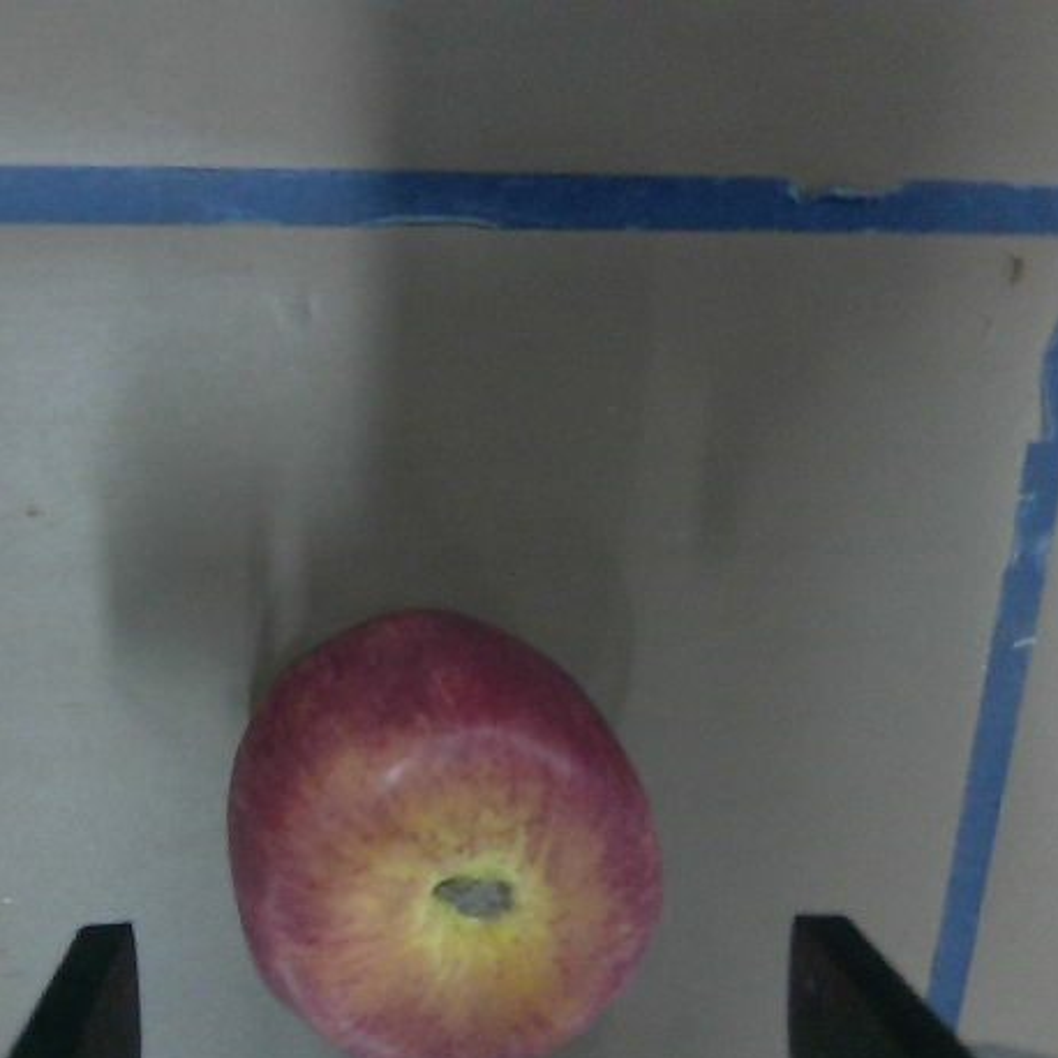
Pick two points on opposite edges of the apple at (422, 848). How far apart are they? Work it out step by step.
Real size ≈ 6.9 cm
Opposite edges: (234, 888), (647, 801)
Size in pixels = sqrt((647 - 234)^2 + (888 - 801)^2) = 422 px
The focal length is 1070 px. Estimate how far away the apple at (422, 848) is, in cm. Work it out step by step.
Distance = focal length * real size / size in pixels = 1070 * 6.9 / 422 = 17.5 cm
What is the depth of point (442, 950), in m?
0.168
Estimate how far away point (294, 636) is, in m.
0.218
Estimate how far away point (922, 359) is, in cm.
21.5
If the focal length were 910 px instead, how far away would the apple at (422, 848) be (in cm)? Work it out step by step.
Distance = focal length * real size / size in pixels = 910 * 6.9 / 422 = 14.9 cm
